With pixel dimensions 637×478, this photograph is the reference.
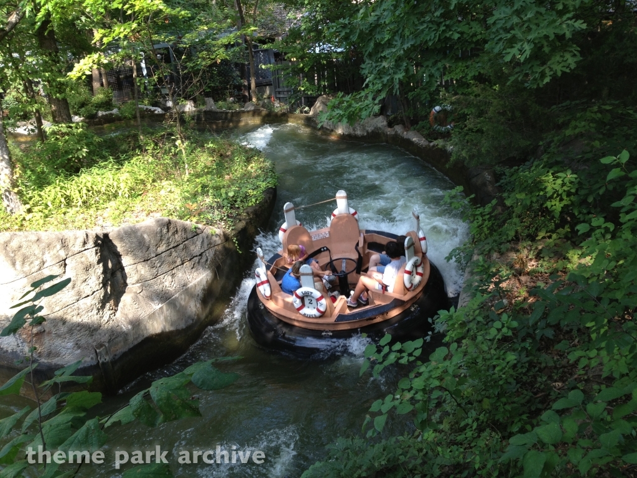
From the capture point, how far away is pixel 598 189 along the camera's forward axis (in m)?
4.40

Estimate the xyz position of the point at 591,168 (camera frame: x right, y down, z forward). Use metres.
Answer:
(2.68, -0.68, 4.48)

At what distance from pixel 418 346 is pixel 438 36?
3.76 m

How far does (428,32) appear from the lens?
16.1 ft

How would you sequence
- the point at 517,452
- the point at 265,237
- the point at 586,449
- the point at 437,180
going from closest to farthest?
the point at 517,452 < the point at 586,449 < the point at 265,237 < the point at 437,180

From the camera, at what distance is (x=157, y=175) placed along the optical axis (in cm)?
815

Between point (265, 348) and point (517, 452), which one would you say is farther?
point (265, 348)

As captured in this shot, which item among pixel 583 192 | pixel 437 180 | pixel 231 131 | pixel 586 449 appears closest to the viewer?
pixel 586 449

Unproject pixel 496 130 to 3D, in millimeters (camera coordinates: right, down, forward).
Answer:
(2226, -1361, 5734)

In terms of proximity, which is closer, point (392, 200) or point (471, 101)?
point (471, 101)

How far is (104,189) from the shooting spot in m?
7.28

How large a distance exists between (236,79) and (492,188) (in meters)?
13.9

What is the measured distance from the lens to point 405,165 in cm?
1074

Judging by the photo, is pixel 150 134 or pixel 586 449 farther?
pixel 150 134

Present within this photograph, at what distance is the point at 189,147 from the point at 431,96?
19.2ft

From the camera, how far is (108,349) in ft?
18.3

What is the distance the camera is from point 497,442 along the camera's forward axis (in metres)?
2.89

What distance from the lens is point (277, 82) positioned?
17859 mm

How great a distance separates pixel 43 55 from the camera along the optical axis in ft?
25.9

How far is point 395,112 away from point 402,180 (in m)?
3.77

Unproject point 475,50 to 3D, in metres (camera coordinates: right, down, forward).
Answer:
(2.91, -3.50, 8.48)

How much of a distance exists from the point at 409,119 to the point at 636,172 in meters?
10.1

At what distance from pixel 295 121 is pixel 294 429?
12674mm
